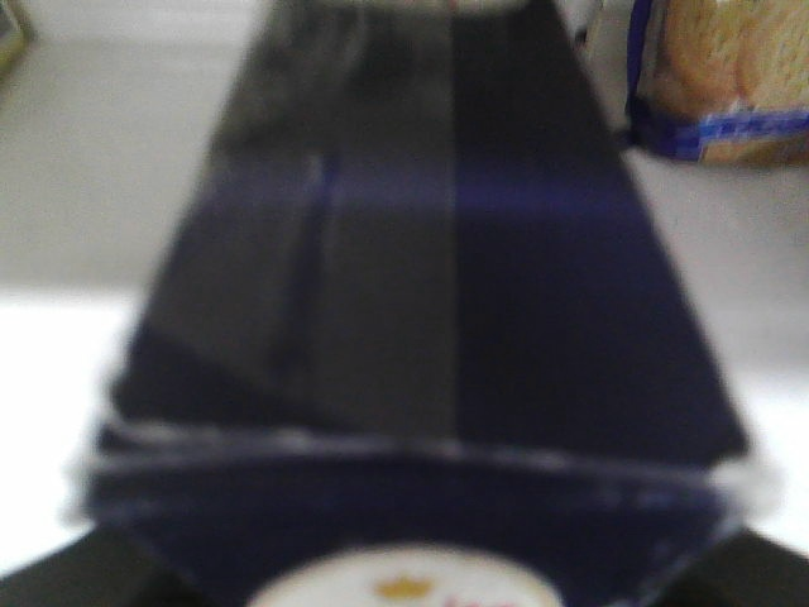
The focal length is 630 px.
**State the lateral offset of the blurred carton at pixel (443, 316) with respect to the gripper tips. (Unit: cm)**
right by 0.4 cm

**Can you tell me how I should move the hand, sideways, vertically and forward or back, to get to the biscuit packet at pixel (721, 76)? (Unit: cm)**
right by 11.3 cm; up by 5.9 cm; forward by 13.1 cm

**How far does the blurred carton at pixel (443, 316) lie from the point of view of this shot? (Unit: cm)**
6.8 cm

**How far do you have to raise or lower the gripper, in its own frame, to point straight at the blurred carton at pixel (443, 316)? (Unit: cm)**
up by 4.4 cm

